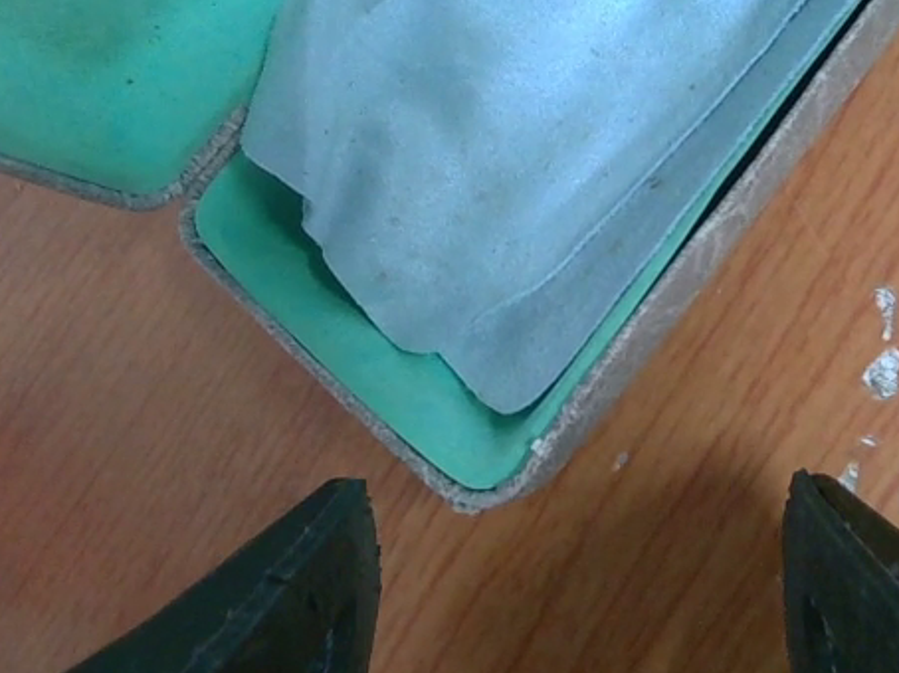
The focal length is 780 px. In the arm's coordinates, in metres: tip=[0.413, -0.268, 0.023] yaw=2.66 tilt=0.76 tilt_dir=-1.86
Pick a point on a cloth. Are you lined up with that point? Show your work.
Cloth: at (490, 92)
Going straight down, the gripper lands at: (591, 523)
Error right in the image ≈ -0.013 m
Error up in the image ≈ 0.061 m
Image right, in the arm's axes = (cos(yaw), sin(yaw)) = (cos(2.66), sin(2.66)) = (-0.886, 0.463)
Image up, in the arm's axes = (-sin(yaw), cos(yaw)) = (-0.463, -0.886)
Move = error right * image right + error up * image up = -0.013 * (-0.886, 0.463) + 0.061 * (-0.463, -0.886) = (-0.017, -0.060) m
Target = tip + move = (0.413, -0.268) + (-0.017, -0.060) = (0.396, -0.328) m
Distance to move = sqrt((-0.017)^2 + (-0.060)^2) = 0.062 m
Lined up (within 0.02 m)? 0.062 >= 0.02, so no
